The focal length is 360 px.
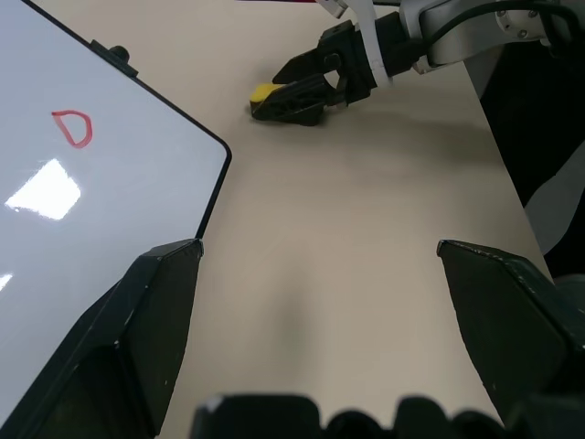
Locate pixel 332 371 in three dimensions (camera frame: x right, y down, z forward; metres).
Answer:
(0.021, 0.080, 0.191)

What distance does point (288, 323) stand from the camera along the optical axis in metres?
0.209

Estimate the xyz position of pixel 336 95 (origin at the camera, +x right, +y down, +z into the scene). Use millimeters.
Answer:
(36, -102, 292)

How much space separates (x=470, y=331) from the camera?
0.085 m

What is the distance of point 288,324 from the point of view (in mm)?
208

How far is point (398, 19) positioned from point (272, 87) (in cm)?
11.1

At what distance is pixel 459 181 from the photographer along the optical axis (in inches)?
11.55

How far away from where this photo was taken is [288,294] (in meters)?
0.221

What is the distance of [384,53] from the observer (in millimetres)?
268

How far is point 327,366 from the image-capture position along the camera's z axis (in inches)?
7.59

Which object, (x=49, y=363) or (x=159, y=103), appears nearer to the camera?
(x=49, y=363)

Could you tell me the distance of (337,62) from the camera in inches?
11.12

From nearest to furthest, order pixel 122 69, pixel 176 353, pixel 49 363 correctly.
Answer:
1. pixel 49 363
2. pixel 176 353
3. pixel 122 69

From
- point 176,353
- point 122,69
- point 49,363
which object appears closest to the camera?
point 49,363

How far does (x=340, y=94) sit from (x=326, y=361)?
8.02 inches

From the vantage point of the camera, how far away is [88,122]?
19.1 cm

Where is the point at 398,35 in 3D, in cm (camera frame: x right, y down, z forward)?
(7.8, -13.7, 26.4)

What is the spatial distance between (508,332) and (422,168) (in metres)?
0.250

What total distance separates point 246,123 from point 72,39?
156 mm

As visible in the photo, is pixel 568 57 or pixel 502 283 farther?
pixel 568 57

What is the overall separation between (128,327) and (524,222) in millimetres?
295

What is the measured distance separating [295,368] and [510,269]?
0.145m

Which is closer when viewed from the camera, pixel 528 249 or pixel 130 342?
pixel 130 342
